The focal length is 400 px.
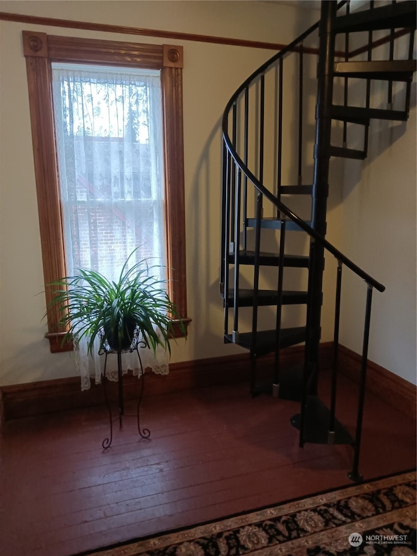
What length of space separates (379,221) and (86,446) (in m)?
2.33

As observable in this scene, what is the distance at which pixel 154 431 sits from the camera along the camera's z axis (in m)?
2.37

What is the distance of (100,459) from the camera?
2.12 m

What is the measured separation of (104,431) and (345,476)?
1.36m

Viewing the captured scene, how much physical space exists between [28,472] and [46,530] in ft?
1.40

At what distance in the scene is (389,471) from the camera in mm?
1990

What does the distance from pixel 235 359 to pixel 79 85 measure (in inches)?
81.8

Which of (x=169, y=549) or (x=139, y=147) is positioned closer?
(x=169, y=549)

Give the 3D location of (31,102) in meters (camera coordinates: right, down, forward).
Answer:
(-1.00, -1.00, 2.25)

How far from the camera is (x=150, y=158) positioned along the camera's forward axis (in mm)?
2527

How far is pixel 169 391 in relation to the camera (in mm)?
2814

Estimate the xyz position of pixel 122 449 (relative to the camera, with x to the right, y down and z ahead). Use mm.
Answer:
(-479, 951, 2203)

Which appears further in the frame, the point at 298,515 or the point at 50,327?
the point at 50,327

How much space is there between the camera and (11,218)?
2.35 metres

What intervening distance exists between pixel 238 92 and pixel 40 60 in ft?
3.73

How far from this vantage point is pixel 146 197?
2.56m

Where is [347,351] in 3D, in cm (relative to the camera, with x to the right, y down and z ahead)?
(108, 56, 307)

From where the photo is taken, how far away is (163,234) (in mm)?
2648

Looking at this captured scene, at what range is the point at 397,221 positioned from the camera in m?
2.54

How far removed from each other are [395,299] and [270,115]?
1489 mm

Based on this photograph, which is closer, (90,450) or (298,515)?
(298,515)
